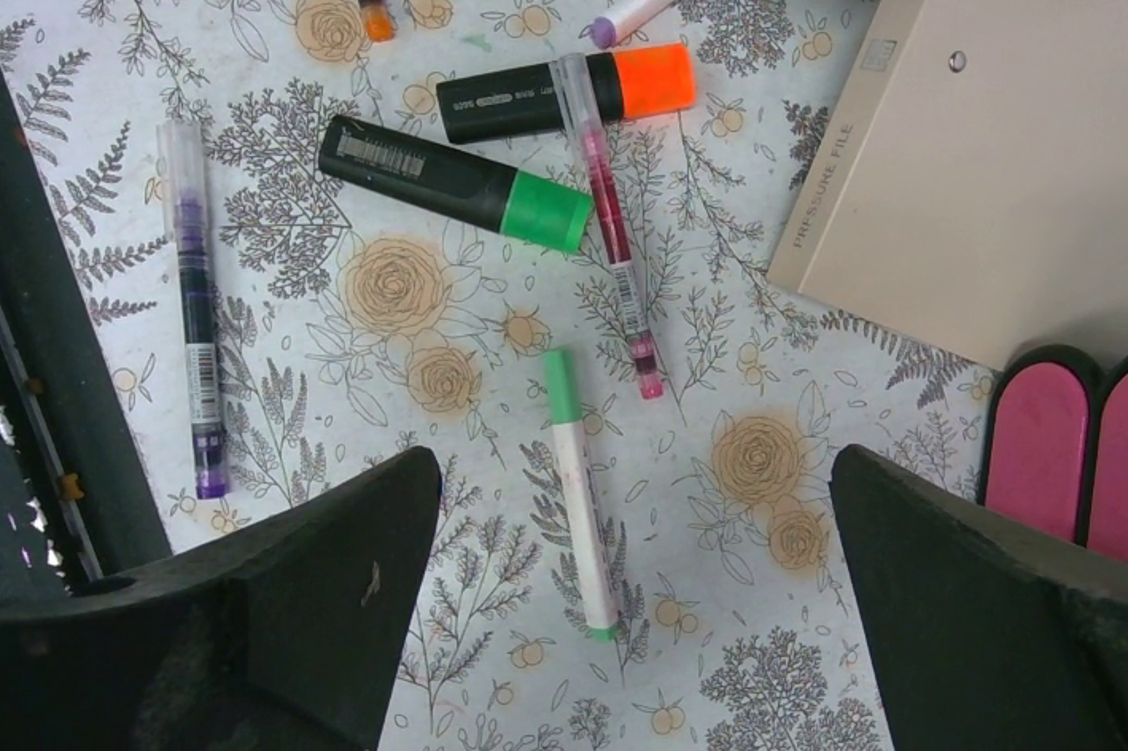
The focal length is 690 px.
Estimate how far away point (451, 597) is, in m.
0.280
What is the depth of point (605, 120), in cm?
28.8
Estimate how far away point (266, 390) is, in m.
0.266
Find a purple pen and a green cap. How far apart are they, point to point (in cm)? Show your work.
Purple pen: at (178, 134), depth ≈ 25.1 cm
Green cap: at (549, 209), depth ≈ 27.3 cm
Gap across the image ≈ 13.6 cm
Depth gap = 27.3 - 25.1 = 2.2 cm
Total distance = √(gap across the image² + depth gap²) = √(13.6² + 2.2²) = 13.8 cm
